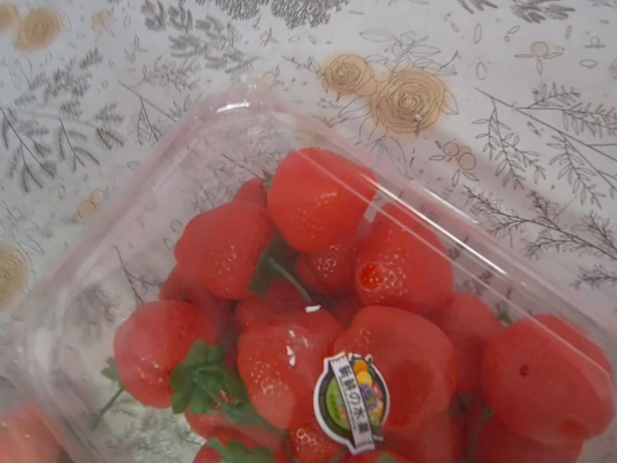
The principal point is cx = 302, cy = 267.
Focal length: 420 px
**Question:** Hey, could you tell me where the small sticker sits relative to the gripper camera? Give me x, y, z in inches, with the axes defined as x right, y down, z forward.
**Answer:** (0.6, 1.4, 4.7)

